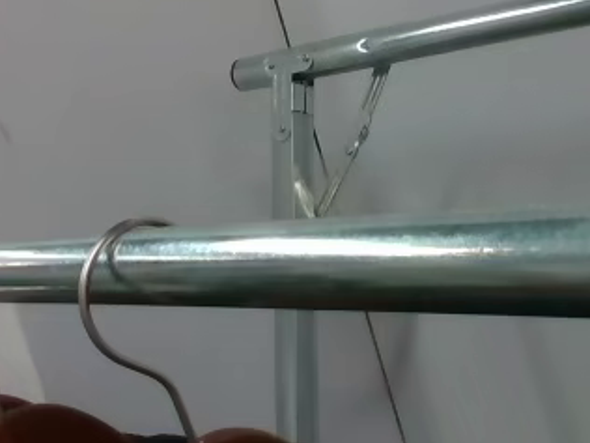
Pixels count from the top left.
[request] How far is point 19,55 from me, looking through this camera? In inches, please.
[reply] Somewhere near 34.8 in.
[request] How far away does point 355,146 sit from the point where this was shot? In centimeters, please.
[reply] It's about 95.5 cm away.
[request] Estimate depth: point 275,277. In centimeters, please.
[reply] It's 33.8 cm away.
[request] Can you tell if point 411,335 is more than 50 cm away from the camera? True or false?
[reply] true
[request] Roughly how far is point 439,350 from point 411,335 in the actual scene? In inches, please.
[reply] roughly 1.2 in
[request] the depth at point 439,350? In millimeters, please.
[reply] Point 439,350 sits about 1083 mm away.
